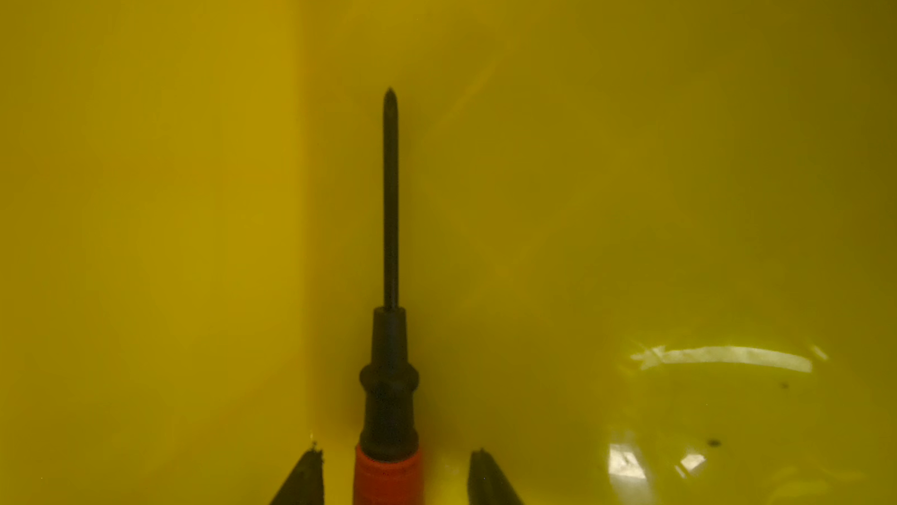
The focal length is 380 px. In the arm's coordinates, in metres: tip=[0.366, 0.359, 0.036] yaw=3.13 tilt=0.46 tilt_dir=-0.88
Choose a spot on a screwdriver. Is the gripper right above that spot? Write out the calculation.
Screwdriver: at (388, 474)
Going straight down, the gripper lands at: (395, 471)
Error right in the image ≈ 0.000 m
Error up in the image ≈ 0.002 m
Image right, in the arm's axes = (cos(yaw), sin(yaw)) = (cos(3.13), sin(3.13)) = (-1.000, 0.012)
Image up, in the arm's axes = (-sin(yaw), cos(yaw)) = (-0.012, -1.000)
Move = error right × image right + error up × image up = 0.000 × (-1.000, 0.012) + 0.002 × (-0.012, -1.000) = (0.000, -0.002) m
Goal = tip + move = (0.366, 0.359) + (0.000, -0.002) = (0.366, 0.357) m
Distance to move = √(0.000² + (-0.002)²) = 0.002 m
Lined up (within 0.02 m)? 0.002 < 0.02, so yes
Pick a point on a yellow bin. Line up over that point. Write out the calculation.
Yellow bin: at (682, 137)
Going straight down, the gripper lands at: (395, 471)
Error right in the image ≈ 0.060 m
Error up in the image ≈ 0.075 m
Image right, in the arm's axes = (cos(yaw), sin(yaw)) = (cos(3.13), sin(3.13)) = (-1.000, 0.012)
Image up, in the arm's axes = (-sin(yaw), cos(yaw)) = (-0.012, -1.000)
Move = error right × image right + error up × image up = 0.060 × (-1.000, 0.012) + 0.075 × (-0.012, -1.000) = (-0.061, -0.074) m
Goal = tip + move = (0.366, 0.359) + (-0.061, -0.074) = (0.305, 0.285) m
Distance to move = √((-0.061)² + (-0.074)²) = 0.096 m
Lined up before moving (within 0.02 m)? 0.096 ≥ 0.02, so no
